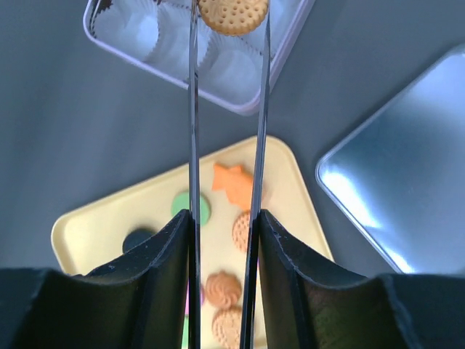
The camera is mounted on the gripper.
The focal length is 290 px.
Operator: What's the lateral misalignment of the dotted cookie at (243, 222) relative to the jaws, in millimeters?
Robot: 15 millimeters to the right
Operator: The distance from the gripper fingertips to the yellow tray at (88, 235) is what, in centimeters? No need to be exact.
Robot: 27 centimeters
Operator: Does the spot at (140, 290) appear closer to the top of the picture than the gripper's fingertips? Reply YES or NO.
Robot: NO
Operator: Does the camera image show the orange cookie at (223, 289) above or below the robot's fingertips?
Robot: below
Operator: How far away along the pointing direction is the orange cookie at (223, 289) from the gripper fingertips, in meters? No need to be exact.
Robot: 0.03 meters
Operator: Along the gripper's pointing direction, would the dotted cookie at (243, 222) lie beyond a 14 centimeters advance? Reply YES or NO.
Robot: NO
